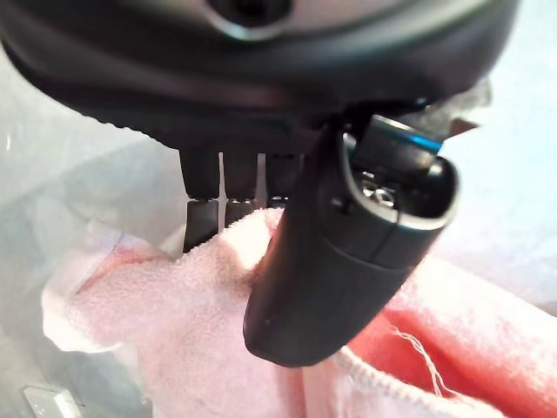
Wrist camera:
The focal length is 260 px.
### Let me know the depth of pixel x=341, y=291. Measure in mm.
60 mm

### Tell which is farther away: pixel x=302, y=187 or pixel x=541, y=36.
pixel x=541, y=36

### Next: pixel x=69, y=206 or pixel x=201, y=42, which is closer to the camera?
pixel x=201, y=42

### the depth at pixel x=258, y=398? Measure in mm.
145 mm

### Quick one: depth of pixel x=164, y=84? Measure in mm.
49 mm

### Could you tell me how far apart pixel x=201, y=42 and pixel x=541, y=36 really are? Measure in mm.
185 mm

